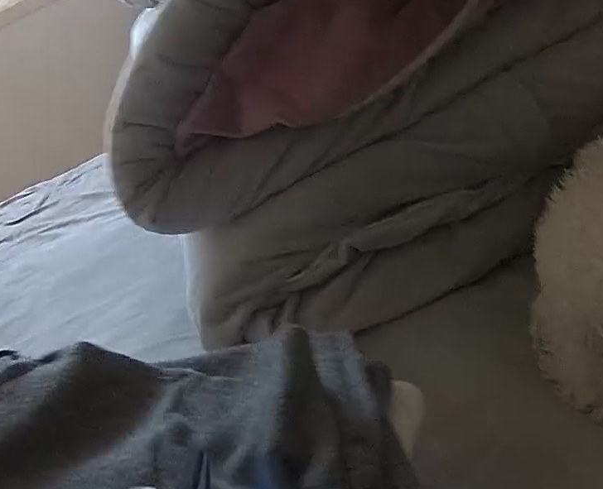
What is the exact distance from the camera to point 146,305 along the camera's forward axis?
54.8cm

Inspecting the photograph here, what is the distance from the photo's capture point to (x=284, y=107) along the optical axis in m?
0.379

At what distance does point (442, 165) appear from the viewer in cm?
40.2

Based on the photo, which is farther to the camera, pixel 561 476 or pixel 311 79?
pixel 311 79

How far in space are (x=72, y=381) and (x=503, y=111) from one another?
12.70 inches

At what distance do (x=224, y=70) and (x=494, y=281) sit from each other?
224 millimetres

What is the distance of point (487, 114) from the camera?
1.285ft

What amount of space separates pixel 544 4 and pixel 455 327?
0.237 meters

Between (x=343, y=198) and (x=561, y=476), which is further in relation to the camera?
(x=343, y=198)

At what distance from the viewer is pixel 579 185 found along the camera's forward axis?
27.7 cm

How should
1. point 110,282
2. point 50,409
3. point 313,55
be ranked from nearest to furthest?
point 50,409 → point 313,55 → point 110,282

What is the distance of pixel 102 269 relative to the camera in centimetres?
67.0

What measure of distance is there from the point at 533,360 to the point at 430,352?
2.57 inches

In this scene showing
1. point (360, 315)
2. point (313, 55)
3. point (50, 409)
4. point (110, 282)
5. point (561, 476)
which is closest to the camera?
point (50, 409)

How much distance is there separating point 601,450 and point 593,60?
27.2 cm

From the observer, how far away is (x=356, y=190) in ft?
1.332

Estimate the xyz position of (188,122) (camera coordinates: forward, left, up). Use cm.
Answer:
(39.0, 7.2, 8.0)

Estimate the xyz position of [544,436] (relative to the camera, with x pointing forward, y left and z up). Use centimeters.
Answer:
(27.1, -11.9, -8.9)

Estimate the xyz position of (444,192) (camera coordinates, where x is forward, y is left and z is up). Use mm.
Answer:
(417, -98, 37)

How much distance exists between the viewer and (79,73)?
2.167 m

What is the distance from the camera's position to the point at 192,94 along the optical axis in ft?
1.261

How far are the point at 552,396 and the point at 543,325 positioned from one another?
1.46 inches

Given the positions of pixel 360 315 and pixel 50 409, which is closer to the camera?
pixel 50 409
